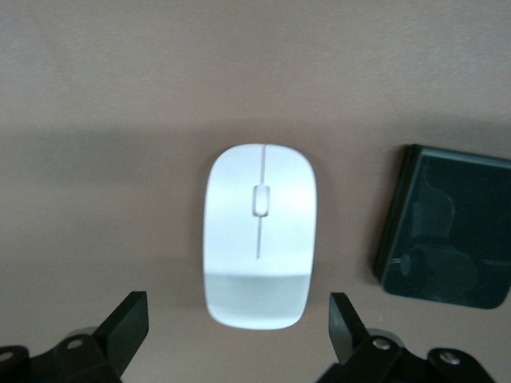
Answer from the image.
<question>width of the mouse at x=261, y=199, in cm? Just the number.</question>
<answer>5.6</answer>
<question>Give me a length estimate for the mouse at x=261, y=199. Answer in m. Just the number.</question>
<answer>0.106</answer>
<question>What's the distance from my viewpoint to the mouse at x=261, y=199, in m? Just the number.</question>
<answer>0.153</answer>
